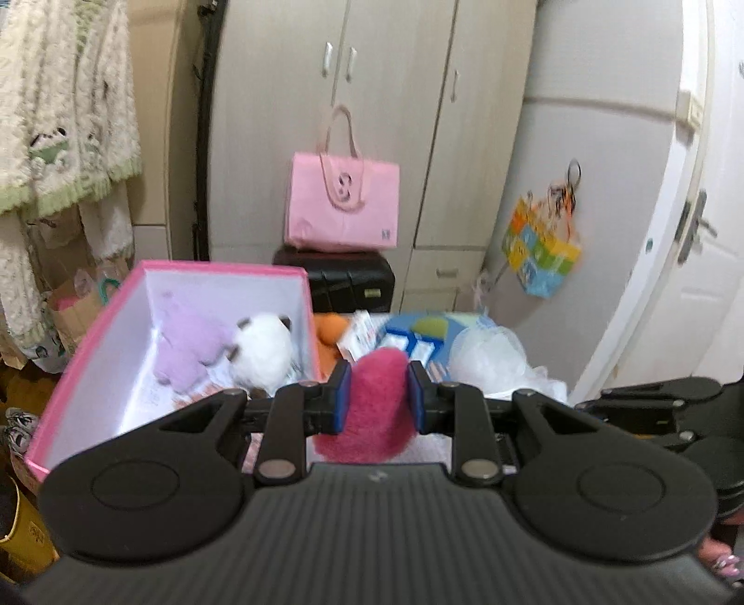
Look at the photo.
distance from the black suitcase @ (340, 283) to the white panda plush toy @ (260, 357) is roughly 63.9cm
